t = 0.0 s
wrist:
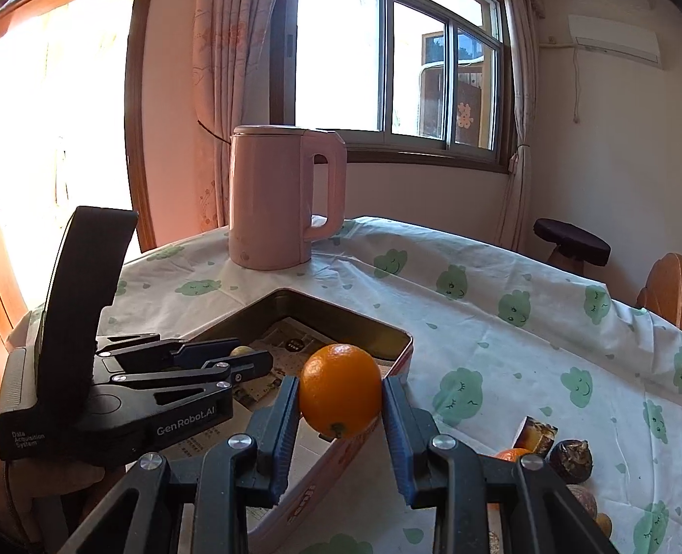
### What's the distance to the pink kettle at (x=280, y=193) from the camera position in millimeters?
410 millimeters

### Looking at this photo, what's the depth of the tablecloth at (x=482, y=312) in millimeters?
348 millimeters

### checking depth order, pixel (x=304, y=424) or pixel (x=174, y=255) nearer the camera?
Pixel (x=304, y=424)

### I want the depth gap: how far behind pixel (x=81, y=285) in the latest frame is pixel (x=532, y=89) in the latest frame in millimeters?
1469 millimeters

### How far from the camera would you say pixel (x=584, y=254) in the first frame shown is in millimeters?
1421 millimeters

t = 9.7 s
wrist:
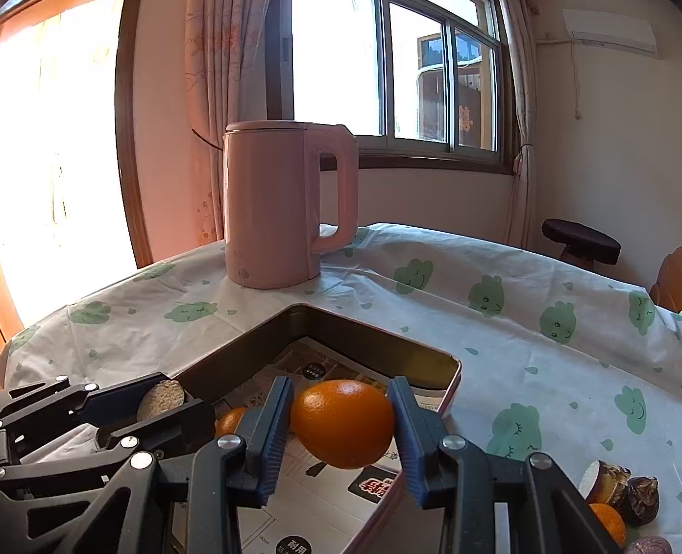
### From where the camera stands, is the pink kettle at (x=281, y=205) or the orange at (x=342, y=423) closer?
The orange

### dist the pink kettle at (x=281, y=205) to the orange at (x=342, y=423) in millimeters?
305 millimeters

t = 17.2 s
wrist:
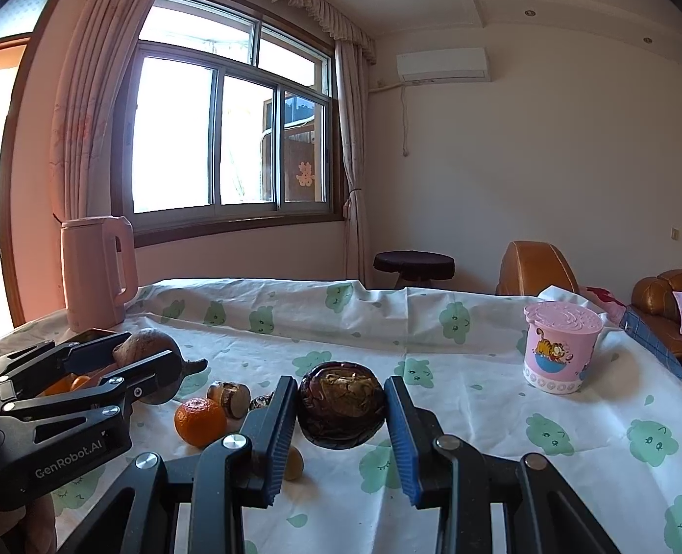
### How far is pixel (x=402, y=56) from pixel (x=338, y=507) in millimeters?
2935 millimeters

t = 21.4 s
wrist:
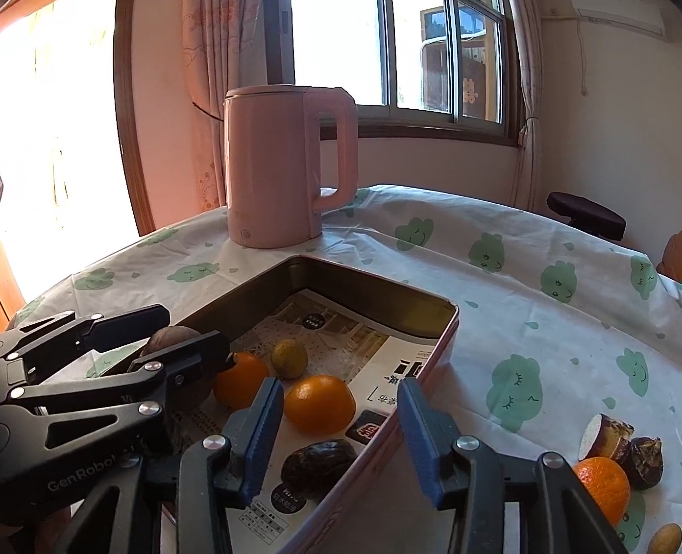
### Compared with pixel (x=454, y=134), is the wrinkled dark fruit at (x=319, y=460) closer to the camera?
Yes

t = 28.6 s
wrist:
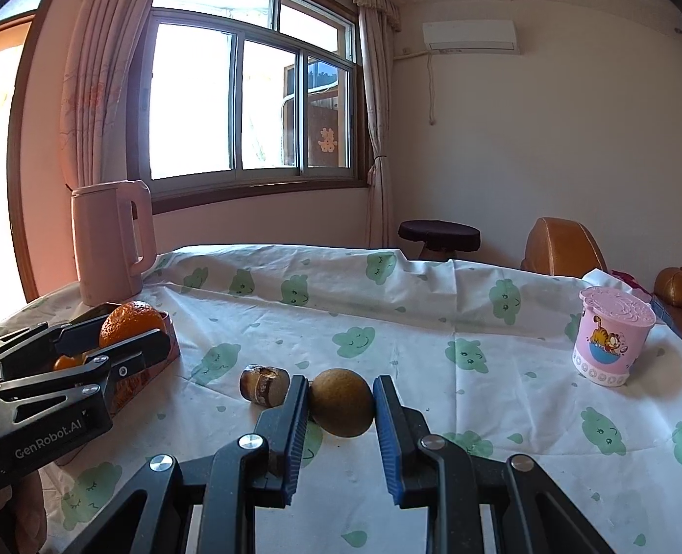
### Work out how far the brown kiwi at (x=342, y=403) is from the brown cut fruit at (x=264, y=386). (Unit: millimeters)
130 millimeters

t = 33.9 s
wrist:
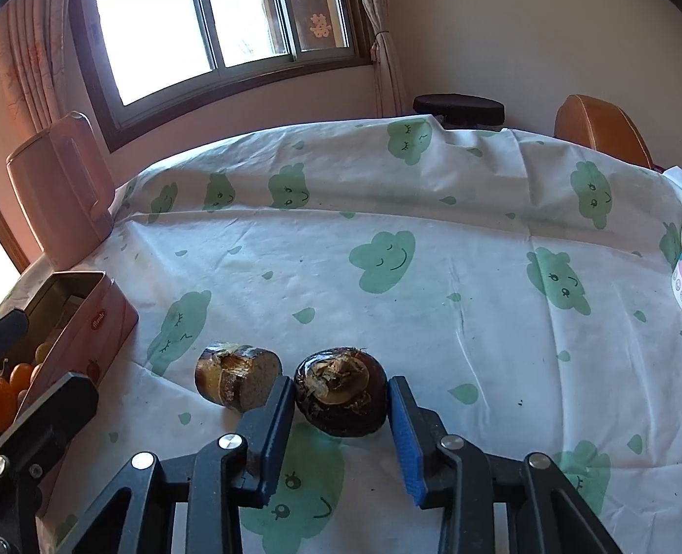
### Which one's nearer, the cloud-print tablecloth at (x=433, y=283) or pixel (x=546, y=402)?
Pixel (x=546, y=402)

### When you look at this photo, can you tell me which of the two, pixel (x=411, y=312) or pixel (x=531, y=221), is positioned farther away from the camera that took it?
Pixel (x=531, y=221)

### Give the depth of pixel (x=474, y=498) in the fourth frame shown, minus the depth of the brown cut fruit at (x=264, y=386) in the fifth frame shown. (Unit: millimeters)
-165 millimeters

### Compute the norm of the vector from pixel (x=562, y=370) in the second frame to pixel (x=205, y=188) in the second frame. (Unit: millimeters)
990 millimeters

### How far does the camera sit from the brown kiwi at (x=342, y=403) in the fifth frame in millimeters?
104 millimeters

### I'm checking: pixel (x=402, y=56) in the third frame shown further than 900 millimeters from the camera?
Yes

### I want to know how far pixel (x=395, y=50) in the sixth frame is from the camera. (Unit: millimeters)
1686 millimeters

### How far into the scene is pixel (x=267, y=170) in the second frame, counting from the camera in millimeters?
335 millimeters

